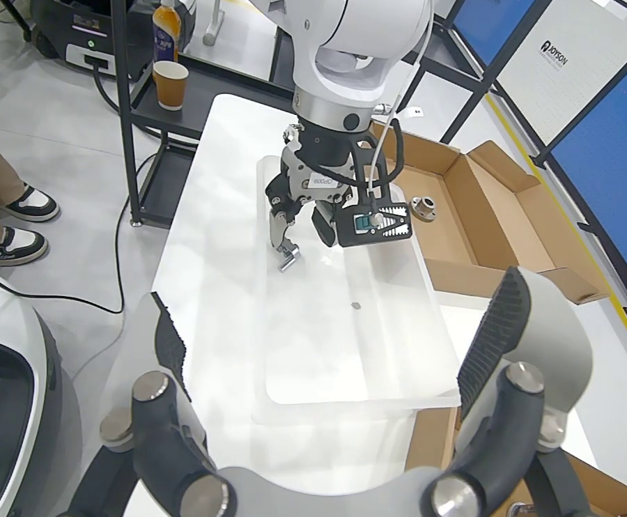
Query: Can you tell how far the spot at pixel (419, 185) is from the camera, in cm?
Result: 63.5
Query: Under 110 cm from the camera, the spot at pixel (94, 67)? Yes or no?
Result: No.
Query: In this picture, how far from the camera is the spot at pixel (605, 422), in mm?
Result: 1058
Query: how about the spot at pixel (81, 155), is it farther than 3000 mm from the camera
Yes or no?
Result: No.
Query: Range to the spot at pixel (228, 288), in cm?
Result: 37.4
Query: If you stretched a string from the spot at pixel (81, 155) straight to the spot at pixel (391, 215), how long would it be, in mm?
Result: 1469
